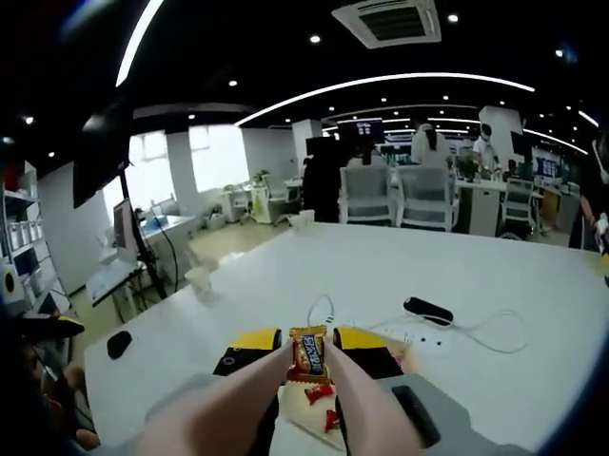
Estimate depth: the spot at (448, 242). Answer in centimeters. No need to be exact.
It's 61 centimeters away.
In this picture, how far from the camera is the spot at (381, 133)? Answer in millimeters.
Around 2191 millimeters.
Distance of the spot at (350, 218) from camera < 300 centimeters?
Yes.
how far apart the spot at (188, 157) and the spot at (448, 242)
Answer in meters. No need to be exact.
Close to 5.02 meters.
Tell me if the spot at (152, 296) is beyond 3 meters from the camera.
No.
